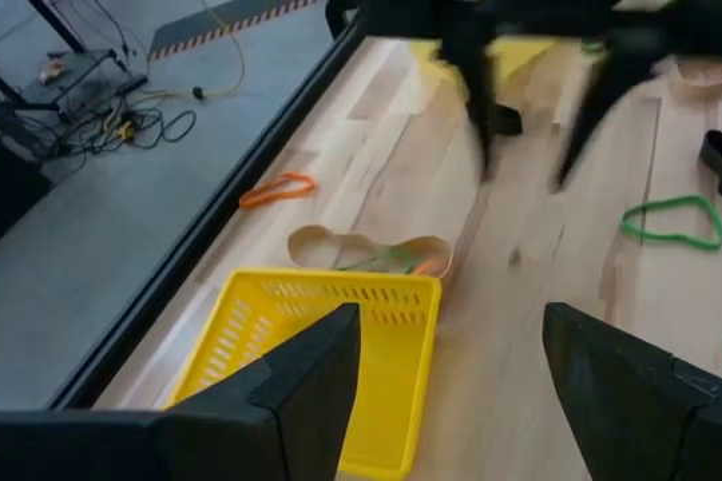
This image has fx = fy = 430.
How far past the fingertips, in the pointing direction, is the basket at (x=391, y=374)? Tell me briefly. Close to 0.148 m.
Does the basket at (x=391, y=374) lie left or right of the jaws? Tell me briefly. My answer: left.
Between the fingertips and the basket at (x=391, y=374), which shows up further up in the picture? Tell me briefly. In the picture, the fingertips appear further up.
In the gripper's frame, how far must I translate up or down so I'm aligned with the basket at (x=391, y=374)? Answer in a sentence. You'd move 0.127 m down.
